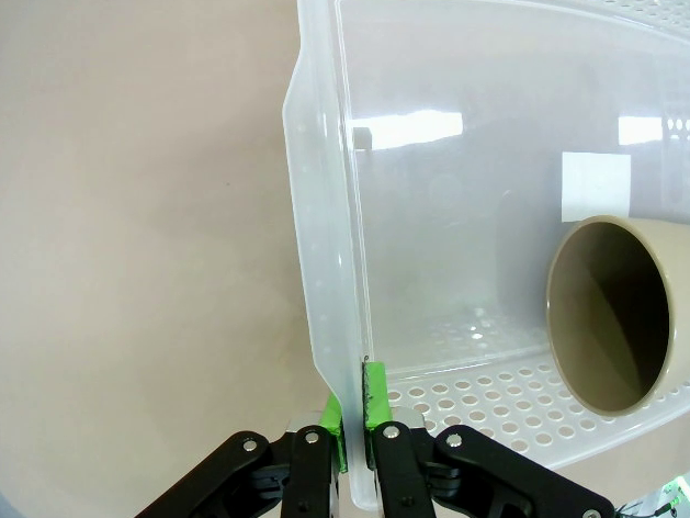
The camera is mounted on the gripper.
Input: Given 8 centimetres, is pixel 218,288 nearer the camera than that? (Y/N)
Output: N
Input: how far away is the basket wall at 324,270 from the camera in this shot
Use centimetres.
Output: approx. 10.4 centimetres
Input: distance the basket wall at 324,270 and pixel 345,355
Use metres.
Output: approx. 0.025 metres
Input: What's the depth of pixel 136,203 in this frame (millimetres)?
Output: approx. 195 millimetres
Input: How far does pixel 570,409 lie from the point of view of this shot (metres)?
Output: approx. 0.162 metres
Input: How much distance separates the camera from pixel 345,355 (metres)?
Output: approx. 0.110 metres
